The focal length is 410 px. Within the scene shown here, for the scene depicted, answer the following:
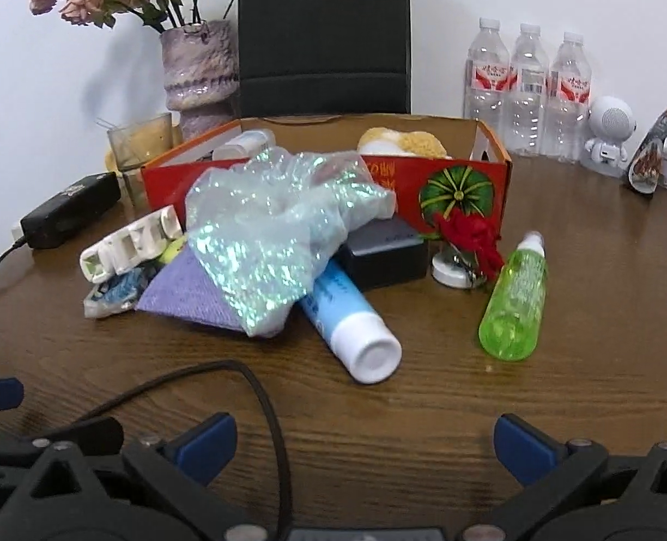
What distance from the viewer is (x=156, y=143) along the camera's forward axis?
0.431 m

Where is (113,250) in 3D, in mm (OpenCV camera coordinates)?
(-165, -19, 271)

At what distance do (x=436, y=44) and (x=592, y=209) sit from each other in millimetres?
371

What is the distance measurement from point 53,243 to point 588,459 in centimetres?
51.0

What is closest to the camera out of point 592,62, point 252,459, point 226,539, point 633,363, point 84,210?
point 226,539

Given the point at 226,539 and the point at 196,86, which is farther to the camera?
the point at 196,86

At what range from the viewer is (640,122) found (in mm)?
519

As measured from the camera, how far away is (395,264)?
263 mm

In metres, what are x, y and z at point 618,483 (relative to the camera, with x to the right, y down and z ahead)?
(0.063, 0.046, 0.064)

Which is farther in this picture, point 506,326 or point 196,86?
point 196,86

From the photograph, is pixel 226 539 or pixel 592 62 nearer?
pixel 226 539

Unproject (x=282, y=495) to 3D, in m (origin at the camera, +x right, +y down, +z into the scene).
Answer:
(-0.022, 0.089, 0.144)

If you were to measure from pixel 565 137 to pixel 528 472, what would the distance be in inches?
25.06

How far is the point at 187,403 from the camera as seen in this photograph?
0.192 metres

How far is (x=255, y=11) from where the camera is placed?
508 millimetres

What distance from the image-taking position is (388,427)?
0.171m

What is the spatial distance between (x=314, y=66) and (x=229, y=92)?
16.0 cm

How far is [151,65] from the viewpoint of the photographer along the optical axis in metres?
0.694

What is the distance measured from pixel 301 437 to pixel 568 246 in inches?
11.02

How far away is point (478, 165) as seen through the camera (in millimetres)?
285

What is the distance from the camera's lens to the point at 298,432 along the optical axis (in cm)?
17.3

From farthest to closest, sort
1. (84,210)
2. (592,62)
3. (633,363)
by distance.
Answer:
(592,62)
(84,210)
(633,363)

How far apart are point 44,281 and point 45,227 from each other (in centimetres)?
9.1
